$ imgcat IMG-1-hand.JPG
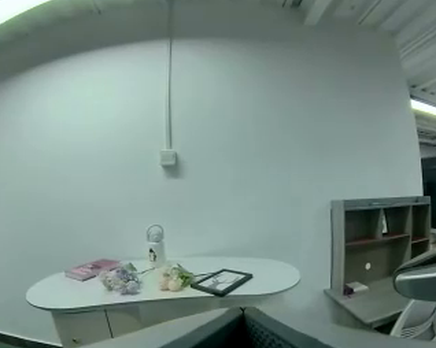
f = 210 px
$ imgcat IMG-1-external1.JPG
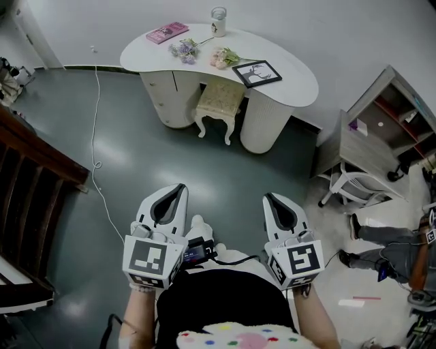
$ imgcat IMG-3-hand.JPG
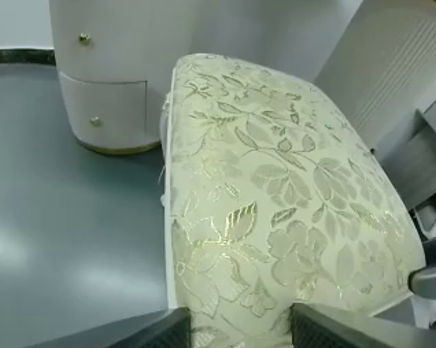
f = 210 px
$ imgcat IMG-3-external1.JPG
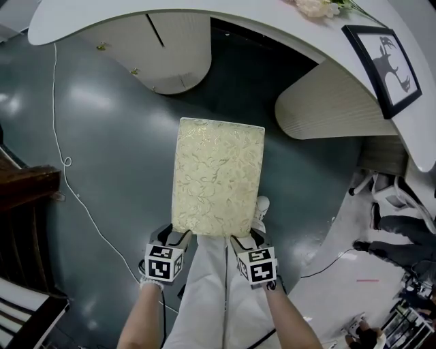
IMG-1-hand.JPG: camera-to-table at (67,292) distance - 66 centimeters
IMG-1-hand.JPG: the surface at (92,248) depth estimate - 116 centimeters
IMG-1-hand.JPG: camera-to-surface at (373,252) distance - 116 centimeters
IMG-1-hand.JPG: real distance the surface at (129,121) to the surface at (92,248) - 82 centimeters
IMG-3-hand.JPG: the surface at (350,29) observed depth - 46 centimeters
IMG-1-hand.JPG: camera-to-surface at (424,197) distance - 111 centimeters
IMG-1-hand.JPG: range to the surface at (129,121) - 127 centimeters
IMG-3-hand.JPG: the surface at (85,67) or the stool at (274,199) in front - the stool at (274,199)
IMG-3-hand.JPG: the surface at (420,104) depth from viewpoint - 79 centimeters
